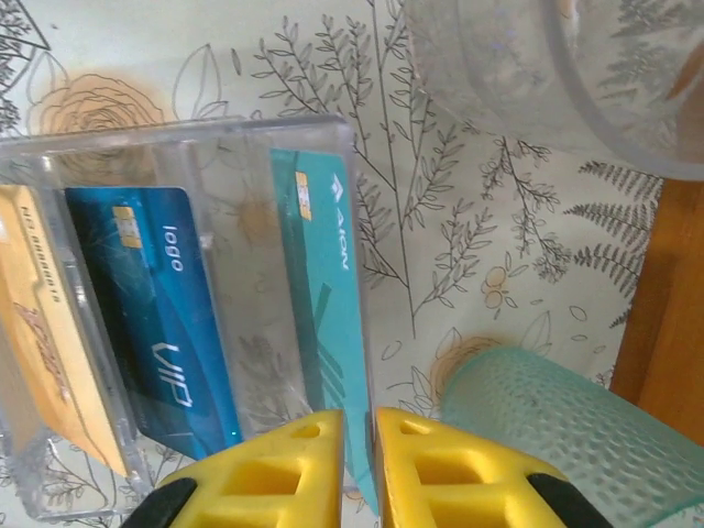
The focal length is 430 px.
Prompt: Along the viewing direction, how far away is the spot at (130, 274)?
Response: 11.6 centimeters

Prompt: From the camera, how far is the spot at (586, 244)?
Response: 18.9 centimeters

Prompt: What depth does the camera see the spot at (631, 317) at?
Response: 20.6 centimeters

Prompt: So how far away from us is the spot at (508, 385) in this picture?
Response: 16.1 centimeters

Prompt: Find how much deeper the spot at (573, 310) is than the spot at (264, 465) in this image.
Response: 12.8 centimeters

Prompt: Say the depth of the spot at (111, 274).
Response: 12.0 centimeters

